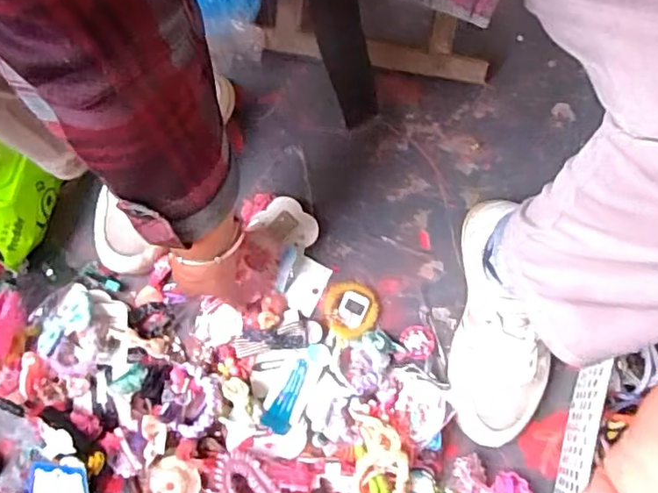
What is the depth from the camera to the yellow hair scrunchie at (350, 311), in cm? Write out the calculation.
Edges: (350, 281), (350, 341)
Real size across the view ≈ 6.2 cm
Apparent size = 341 - 281 = 60 px
Focal length ≈ 590 px
Distance from the camera = focal length * real size / apparent size = 590 * 6.2 / 60 = 61.0 cm
